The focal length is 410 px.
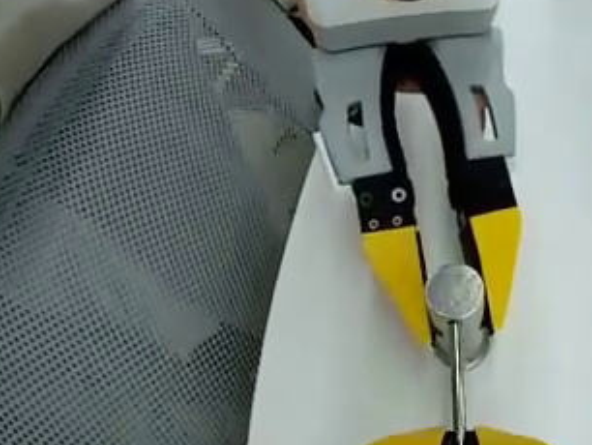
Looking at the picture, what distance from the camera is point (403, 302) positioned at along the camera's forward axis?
0.14 metres

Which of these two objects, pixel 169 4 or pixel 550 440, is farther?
pixel 169 4

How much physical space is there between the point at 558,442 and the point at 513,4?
0.36 meters

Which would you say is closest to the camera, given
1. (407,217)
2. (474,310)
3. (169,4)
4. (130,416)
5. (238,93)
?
(474,310)

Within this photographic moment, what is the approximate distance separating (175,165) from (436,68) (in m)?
0.16

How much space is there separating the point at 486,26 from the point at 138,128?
0.19 metres

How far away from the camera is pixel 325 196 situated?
0.802 feet

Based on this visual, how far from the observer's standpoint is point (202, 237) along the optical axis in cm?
25.3

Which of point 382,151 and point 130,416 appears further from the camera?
point 130,416

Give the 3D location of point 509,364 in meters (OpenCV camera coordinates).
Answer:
(0.090, 0.063, 0.152)

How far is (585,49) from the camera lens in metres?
0.24

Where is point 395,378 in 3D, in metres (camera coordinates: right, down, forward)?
(0.042, 0.070, 0.171)

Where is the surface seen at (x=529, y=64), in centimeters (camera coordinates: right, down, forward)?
(16.1, -12.2, 24.9)

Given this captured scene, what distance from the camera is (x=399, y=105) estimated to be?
0.874 ft

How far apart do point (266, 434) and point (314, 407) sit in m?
0.03

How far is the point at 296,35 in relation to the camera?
29.5cm

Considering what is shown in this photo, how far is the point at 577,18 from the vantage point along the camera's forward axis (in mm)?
265

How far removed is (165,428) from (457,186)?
0.706 feet

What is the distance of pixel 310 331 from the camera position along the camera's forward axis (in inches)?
7.90

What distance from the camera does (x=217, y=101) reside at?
0.26 m

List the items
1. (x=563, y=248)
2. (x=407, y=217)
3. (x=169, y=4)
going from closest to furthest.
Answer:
(x=407, y=217)
(x=563, y=248)
(x=169, y=4)

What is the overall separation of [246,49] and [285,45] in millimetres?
34

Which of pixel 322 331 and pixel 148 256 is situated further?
pixel 148 256
